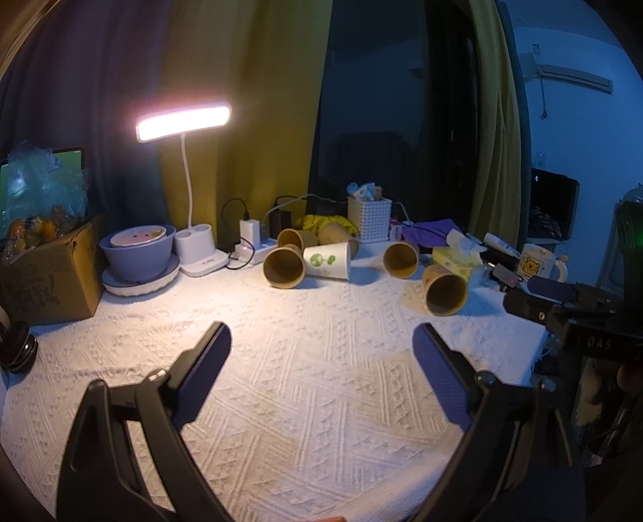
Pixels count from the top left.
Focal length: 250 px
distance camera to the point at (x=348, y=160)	76.1 centimetres.
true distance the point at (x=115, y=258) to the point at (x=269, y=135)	40.7 centimetres.
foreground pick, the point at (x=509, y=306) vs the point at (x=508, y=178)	The point at (x=509, y=306).
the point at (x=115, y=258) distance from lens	31.5 centimetres.
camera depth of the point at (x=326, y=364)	26.5 centimetres.
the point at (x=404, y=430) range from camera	17.9 centimetres.
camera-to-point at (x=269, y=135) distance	49.4 centimetres.
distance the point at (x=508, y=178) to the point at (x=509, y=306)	118.2 centimetres.
